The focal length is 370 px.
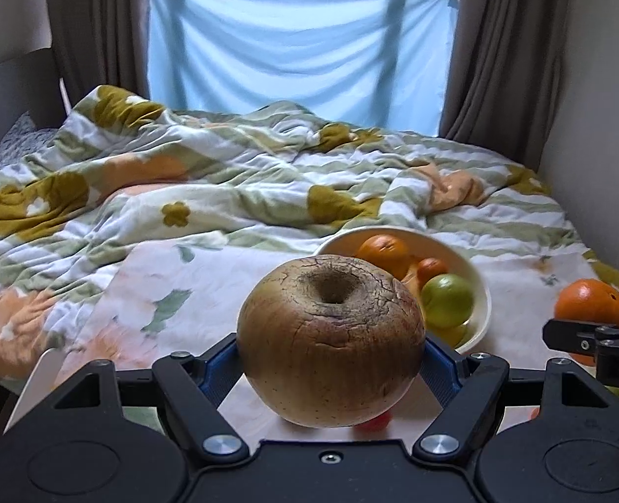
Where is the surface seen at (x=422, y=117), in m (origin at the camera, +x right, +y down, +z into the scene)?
(0.496, -0.597, 1.500)

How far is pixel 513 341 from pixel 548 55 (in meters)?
1.284

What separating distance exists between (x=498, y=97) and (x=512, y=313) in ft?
4.005

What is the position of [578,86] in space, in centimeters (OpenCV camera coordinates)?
(93.8, -59.1, 94.2)

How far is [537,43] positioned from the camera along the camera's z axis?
104.8 cm

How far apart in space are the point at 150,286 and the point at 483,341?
364mm

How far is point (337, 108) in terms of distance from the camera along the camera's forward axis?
4.894 ft

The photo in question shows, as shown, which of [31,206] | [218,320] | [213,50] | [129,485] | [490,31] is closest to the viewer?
[129,485]

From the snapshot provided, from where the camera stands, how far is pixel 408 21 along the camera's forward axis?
4.088ft

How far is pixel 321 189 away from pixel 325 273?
27.82 inches

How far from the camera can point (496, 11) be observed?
100.1 centimetres

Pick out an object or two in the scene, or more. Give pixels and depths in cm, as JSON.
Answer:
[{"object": "wrinkled brown apple", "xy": [331, 340], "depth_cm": 10.6}]

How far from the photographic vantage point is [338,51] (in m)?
1.349

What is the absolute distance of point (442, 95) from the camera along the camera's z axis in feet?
4.707

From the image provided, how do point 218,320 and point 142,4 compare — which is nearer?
point 218,320

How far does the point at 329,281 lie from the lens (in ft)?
0.418

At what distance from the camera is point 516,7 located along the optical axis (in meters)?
0.972

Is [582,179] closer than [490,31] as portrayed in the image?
Yes
